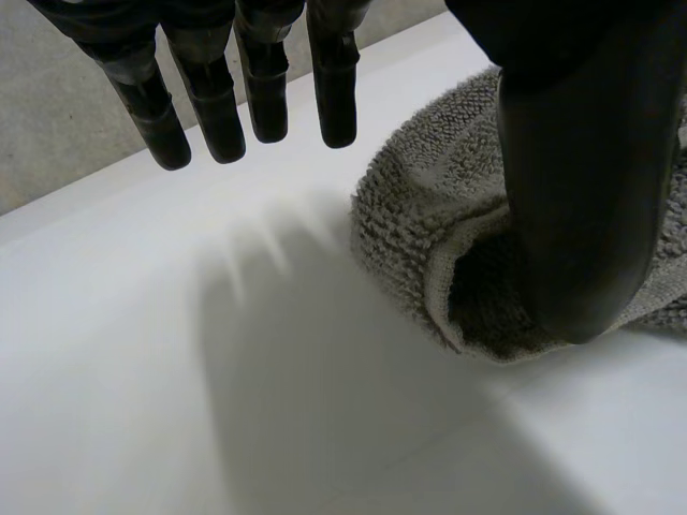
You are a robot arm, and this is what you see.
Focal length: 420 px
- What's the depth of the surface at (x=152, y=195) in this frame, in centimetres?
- The depth is 35.8 cm.
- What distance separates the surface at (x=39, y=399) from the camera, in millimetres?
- Looks like 192 mm.
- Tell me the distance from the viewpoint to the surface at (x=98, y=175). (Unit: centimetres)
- It's 51.2 cm away.
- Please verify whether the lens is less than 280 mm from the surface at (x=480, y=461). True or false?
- True
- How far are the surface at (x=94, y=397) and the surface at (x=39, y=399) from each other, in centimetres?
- It's about 3.2 cm.
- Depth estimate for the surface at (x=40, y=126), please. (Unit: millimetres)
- Roughly 494 mm.
